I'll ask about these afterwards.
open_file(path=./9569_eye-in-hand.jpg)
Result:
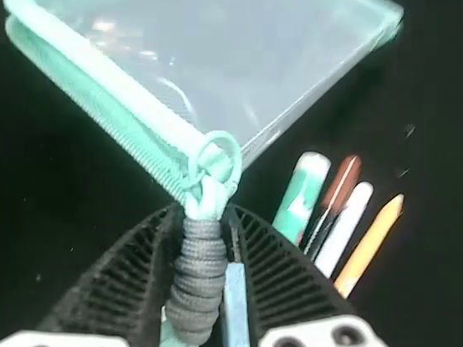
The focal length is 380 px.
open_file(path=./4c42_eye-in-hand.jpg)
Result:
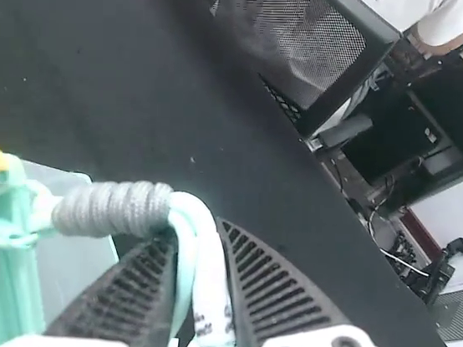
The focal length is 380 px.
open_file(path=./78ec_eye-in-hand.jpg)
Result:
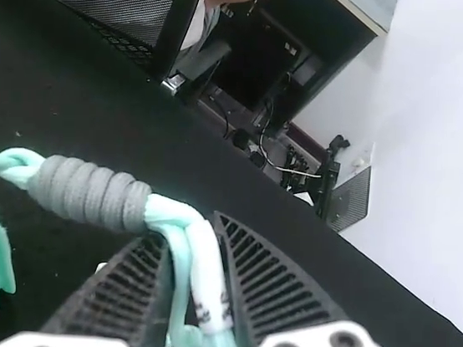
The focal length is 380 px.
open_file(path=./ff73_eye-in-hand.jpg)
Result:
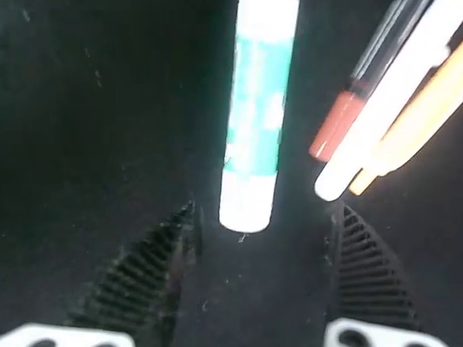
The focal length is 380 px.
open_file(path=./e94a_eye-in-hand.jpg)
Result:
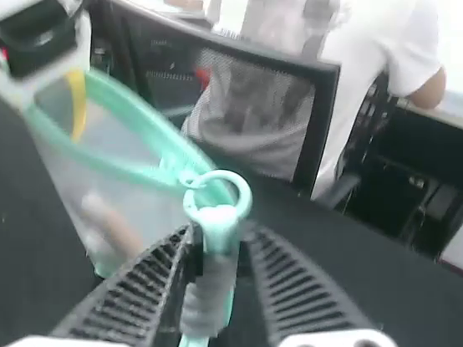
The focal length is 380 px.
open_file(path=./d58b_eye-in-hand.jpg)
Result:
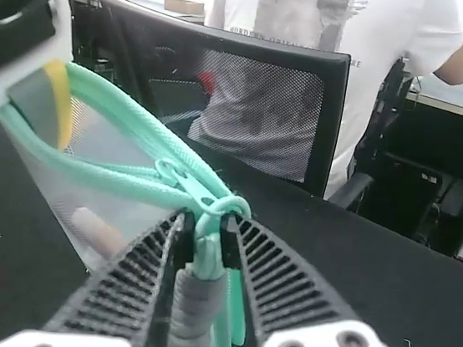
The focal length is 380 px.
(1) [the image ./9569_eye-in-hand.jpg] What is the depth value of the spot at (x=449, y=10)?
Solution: ~32.6cm
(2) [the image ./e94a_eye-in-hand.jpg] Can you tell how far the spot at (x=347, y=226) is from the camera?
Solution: ~45.1cm
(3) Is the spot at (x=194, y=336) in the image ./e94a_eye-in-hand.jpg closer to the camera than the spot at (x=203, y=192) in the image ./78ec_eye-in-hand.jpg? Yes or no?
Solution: Yes
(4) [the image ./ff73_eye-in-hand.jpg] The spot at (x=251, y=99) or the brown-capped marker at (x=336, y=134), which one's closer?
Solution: The spot at (x=251, y=99)
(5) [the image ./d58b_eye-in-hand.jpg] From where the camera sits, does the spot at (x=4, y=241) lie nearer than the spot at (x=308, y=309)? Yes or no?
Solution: No
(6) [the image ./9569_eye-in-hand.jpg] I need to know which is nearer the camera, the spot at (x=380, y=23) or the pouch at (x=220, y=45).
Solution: The pouch at (x=220, y=45)
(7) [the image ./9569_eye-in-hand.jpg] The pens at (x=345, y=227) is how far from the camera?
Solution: ~24.7cm
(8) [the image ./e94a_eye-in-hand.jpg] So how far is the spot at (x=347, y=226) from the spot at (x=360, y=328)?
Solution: ~38.7cm
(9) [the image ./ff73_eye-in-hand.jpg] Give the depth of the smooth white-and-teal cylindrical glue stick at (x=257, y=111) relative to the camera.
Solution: ~12.4cm
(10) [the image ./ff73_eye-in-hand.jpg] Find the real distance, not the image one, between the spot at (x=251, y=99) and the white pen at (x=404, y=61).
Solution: ~6.0cm
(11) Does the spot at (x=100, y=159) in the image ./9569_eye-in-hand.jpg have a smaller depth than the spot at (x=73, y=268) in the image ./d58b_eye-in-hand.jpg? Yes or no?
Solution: Yes
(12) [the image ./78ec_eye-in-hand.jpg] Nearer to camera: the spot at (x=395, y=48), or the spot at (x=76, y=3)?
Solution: The spot at (x=76, y=3)
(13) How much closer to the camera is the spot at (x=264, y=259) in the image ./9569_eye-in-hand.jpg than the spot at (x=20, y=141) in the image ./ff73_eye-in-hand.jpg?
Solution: 4.3cm
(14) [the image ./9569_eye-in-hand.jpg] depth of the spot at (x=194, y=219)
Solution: ~12.6cm
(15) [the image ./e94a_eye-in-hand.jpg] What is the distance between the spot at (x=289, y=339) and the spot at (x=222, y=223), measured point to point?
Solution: ~5.4cm
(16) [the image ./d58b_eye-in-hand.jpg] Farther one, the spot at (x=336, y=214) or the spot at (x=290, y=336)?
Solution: The spot at (x=336, y=214)
